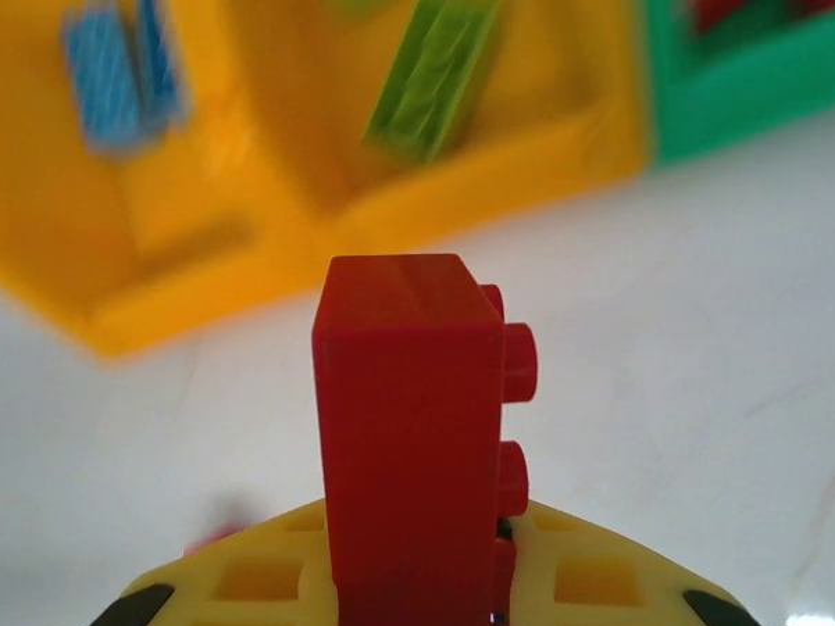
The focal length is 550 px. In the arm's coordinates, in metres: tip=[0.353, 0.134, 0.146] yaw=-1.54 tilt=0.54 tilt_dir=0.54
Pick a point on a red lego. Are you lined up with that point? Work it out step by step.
Red lego: pixel (409, 444)
Going straight down, the gripper lands at: (517, 417)
Gap right in the picture ≈ 0.009 m (measured parallel to the ground, though from here the point appears left of the landing spot)
Gap up in the picture ≈ 0.022 m (measured parallel to the ground, though from here the point appears below the landing spot)
Picture right, in the arm's axes = (cos(yaw), sin(yaw)) = (cos(-1.54), sin(-1.54)) = (0.031, -1.000)
Picture up, in the arm's axes = (-sin(yaw), cos(yaw)) = (1.000, 0.031)
Move = gap right · picture right + gap up · picture up = 0.009 · (0.031, -1.000) + 0.022 · (1.000, 0.031) = (0.022, -0.008) m
Target = tip + move = (0.353, 0.134) + (0.022, -0.008) = (0.375, 0.126) m
Distance to move = √(0.022² + (-0.008)²) = 0.023 m
Lined up (within 0.02 m)? 0.023 ≥ 0.02, so no
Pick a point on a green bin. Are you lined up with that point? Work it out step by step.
Green bin: pixel (755, 83)
Going straight down, the gripper lands at: (517, 417)
Gap right in the picture ≈ 0.074 m
Gap up in the picture ≈ 0.108 m
Picture right, in the arm's axes = (cos(yaw), sin(yaw)) = (cos(-1.54), sin(-1.54)) = (0.031, -1.000)
Picture up, in the arm's axes = (-sin(yaw), cos(yaw)) = (1.000, 0.031)
Move = gap right · picture right + gap up · picture up = 0.074 · (0.031, -1.000) + 0.108 · (1.000, 0.031) = (0.110, -0.071) m
Target = tip + move = (0.353, 0.134) + (0.110, -0.071) = (0.463, 0.063) m
Distance to move = √(0.110² + (-0.071)²) = 0.131 m
Lined up (within 0.02 m)? 0.131 ≥ 0.02, so no
